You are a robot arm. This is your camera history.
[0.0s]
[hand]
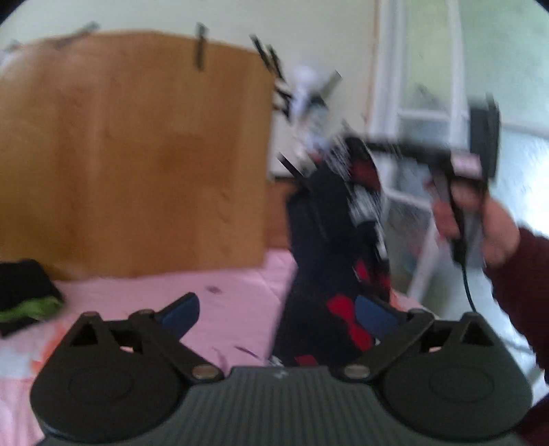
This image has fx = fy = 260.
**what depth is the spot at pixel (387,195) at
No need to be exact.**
0.80 meters

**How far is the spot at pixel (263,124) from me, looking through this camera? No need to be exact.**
0.61 meters

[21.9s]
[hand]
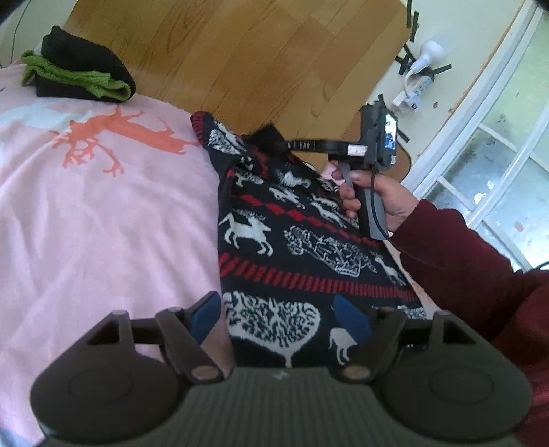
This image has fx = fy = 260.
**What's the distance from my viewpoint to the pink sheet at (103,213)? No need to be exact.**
0.16 meters

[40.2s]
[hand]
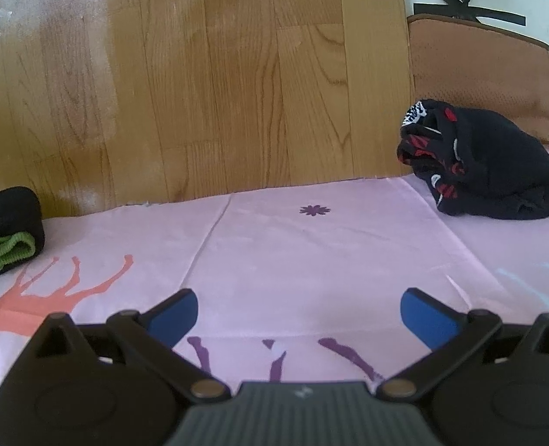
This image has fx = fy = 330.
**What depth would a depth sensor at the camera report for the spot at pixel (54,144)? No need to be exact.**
0.41 meters

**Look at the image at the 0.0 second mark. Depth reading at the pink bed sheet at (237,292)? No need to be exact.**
0.57 meters

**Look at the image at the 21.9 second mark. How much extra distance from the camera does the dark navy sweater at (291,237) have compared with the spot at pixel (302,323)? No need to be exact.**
0.08 meters

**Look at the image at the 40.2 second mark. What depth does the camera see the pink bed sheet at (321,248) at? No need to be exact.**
0.28 meters

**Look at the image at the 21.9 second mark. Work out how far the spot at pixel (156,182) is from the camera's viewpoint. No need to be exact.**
0.22 meters

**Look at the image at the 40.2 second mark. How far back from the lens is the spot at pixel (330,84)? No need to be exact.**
0.38 meters

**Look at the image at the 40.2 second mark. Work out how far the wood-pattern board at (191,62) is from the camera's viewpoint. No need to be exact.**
0.37 meters

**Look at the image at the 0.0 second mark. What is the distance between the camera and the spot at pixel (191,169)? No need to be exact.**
0.56 meters

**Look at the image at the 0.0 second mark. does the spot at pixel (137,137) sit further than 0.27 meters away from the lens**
yes

